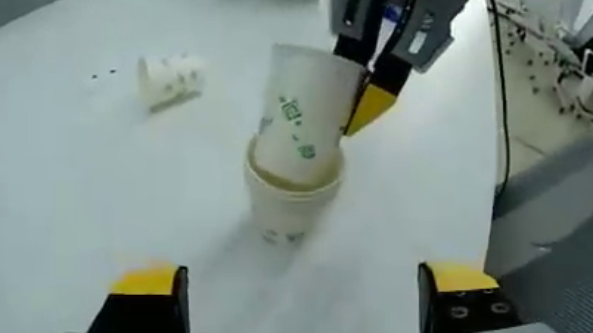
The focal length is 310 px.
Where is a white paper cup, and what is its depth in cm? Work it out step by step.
Pixel: (286, 212)
Edge pixels: (249, 189), (332, 199)
Size in pixels = √((332 - 249)² + (199 - 189)²) = 84 px
True size ≈ 6.0 cm
Distance from the camera = focal length × true size / size in pixels = 310 × 6.0 / 84 = 22.1 cm
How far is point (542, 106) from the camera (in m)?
2.370
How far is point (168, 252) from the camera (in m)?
0.252
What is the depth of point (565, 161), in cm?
30.3
